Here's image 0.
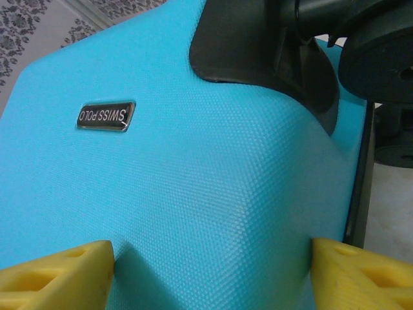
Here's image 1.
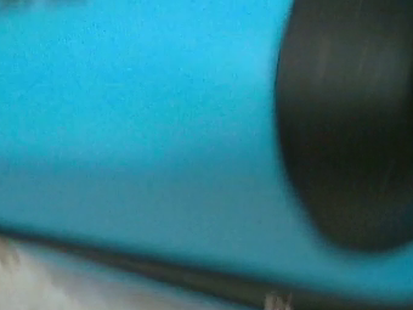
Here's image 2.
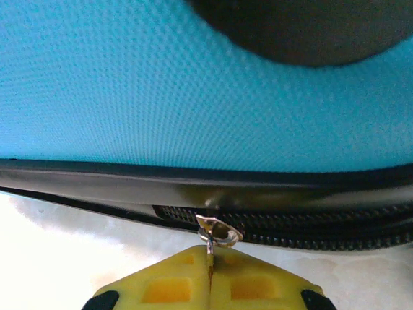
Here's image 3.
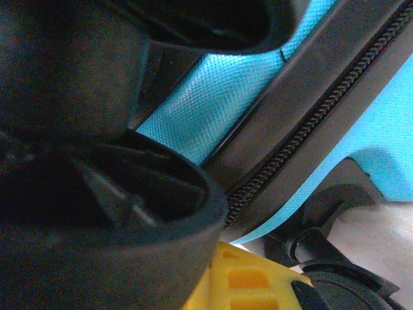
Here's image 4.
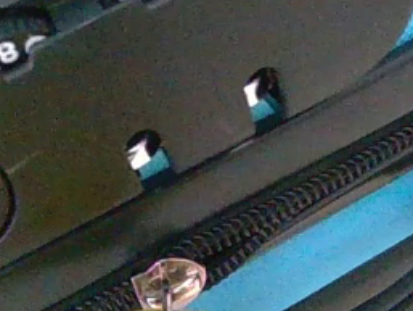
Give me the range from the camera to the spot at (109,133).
2.9 inches.

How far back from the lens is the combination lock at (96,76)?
2.7 inches.

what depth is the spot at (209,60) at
2.9 inches.

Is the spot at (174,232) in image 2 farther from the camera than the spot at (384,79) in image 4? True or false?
True.

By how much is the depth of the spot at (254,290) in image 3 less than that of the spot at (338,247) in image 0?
0.9 inches.

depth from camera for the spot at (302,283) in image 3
2.5 inches.

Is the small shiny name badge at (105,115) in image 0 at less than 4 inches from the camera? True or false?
False.

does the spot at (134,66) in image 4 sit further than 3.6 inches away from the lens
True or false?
False.

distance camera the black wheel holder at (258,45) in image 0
3.6 inches.

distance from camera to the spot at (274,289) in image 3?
2.4 inches.

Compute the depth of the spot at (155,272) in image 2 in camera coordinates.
2.9 inches.

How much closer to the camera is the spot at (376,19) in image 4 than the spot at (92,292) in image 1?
10.7 inches.

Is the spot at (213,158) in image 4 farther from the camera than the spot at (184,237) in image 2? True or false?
False.

